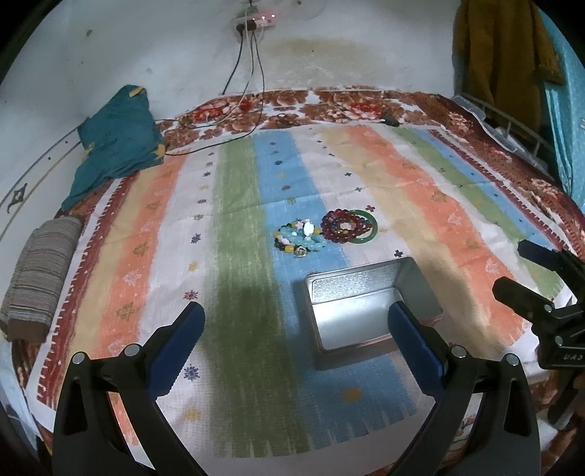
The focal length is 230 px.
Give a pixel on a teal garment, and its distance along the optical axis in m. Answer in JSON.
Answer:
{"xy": [117, 143], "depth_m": 0.574}

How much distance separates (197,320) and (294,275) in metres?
0.228

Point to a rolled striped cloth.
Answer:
(40, 271)

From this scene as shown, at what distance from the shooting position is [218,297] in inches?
11.64

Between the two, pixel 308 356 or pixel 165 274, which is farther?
pixel 165 274

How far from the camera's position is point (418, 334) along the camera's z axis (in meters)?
0.077

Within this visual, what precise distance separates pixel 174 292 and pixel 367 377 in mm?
293

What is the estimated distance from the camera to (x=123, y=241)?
1.255 feet

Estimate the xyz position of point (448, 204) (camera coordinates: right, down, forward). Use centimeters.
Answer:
(34.2, -8.3, 42.0)

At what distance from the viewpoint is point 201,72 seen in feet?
2.364

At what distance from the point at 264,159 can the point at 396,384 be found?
0.563 meters

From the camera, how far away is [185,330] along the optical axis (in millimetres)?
87

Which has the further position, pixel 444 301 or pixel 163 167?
pixel 163 167

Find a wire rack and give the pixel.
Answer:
[512, 125]

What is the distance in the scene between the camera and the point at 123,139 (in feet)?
1.935

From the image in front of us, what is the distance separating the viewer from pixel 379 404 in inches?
7.29

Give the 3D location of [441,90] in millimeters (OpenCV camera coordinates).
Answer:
(863, -897, 901)

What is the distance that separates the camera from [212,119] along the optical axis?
2.582ft

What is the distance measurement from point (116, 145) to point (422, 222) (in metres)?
0.980

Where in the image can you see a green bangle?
(369, 236)

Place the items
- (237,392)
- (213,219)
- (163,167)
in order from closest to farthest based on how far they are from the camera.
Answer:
(237,392), (213,219), (163,167)
